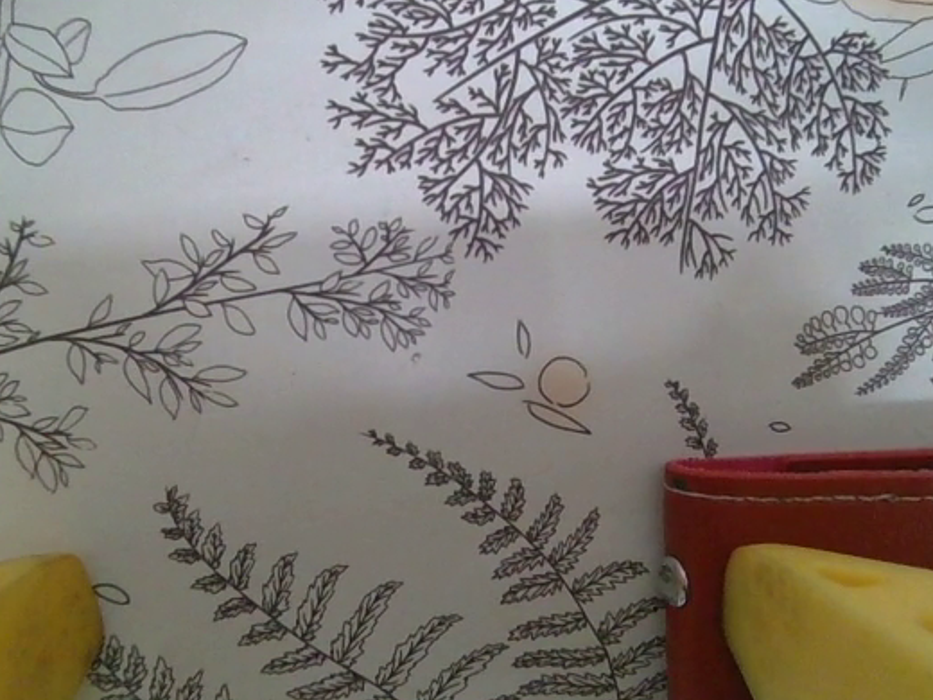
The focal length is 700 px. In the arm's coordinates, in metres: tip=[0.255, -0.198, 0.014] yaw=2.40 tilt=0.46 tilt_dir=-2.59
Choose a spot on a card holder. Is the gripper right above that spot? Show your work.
Card holder: at (899, 507)
Going straight down, the gripper lands at: (422, 564)
Offset right in the image: about 0.061 m
Offset up in the image: about 0.009 m
Image right, in the arm's axes = (cos(yaw), sin(yaw)) = (cos(2.40), sin(2.40)) = (-0.737, 0.675)
Image up, in the arm's axes = (-sin(yaw), cos(yaw)) = (-0.675, -0.737)
Move = offset right * image right + offset up * image up = 0.061 * (-0.737, 0.675) + 0.009 * (-0.675, -0.737) = (-0.051, 0.035) m
Target = tip + move = (0.255, -0.198) + (-0.051, 0.035) = (0.204, -0.163) m
Length of the move = sqrt((-0.051)^2 + 0.035^2) = 0.062 m
Lined up (within 0.02 m)? 0.062 >= 0.02, so no
